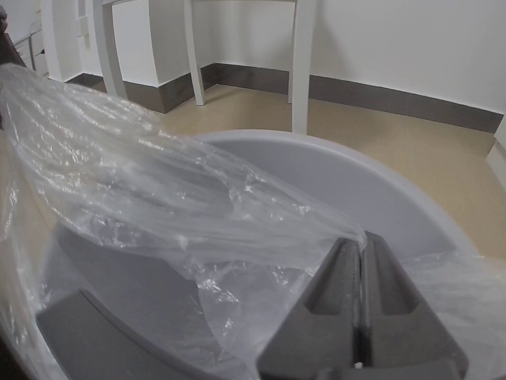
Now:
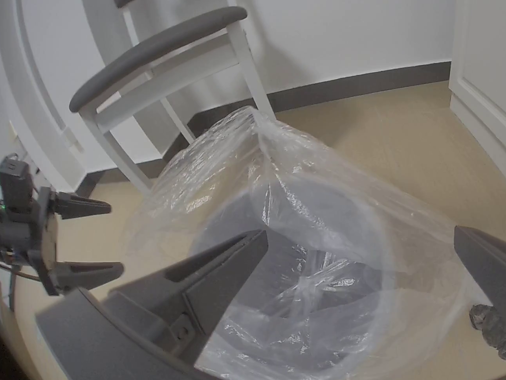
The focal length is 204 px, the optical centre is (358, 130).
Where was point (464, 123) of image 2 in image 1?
[501, 180]
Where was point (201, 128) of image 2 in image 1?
[214, 81]
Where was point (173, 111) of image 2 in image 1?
[191, 42]
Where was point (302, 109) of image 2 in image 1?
[327, 104]
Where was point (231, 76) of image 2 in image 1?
[270, 38]
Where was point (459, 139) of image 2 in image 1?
[493, 195]
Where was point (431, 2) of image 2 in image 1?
[499, 45]
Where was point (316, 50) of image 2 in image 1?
[368, 48]
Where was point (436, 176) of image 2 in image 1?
[464, 228]
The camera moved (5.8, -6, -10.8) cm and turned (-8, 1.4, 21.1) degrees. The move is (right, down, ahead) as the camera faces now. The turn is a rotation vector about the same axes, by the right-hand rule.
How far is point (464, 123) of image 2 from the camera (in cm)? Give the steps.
Match in image 1: (501, 180)
Lens distortion: too large to triangulate
Depth by eye ≈ 63.1 cm
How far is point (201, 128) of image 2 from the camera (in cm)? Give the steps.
Match in image 1: (214, 81)
Lens distortion: too large to triangulate
Depth by eye ≈ 80.5 cm
